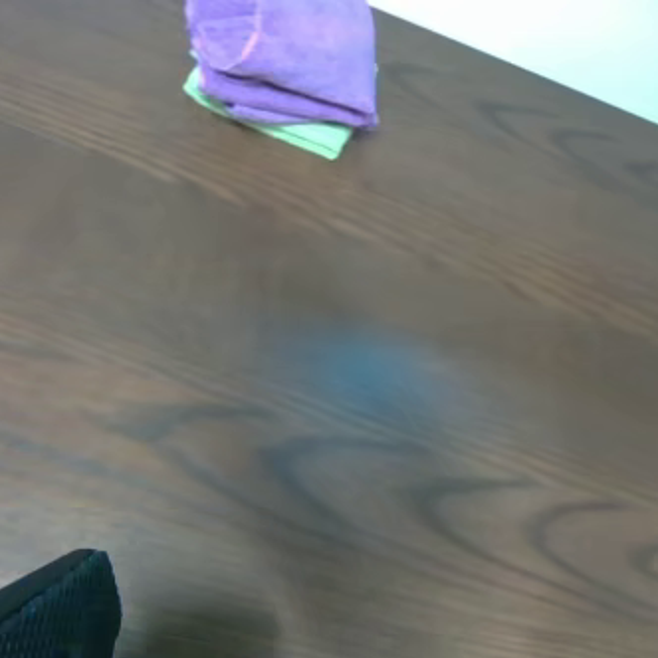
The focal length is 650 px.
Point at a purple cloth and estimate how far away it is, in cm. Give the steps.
Pixel: (284, 50)
Endpoints: (201, 64), (373, 64)
Span in pixels = 373 − 201 = 172 px
Actual span ≈ 14.8 cm
Depth = focal length × actual span / span in pixels = 650 × 14.8 / 172 = 55.9 cm
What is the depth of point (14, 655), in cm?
7.3
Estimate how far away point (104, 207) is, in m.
0.515
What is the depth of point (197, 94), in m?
0.590
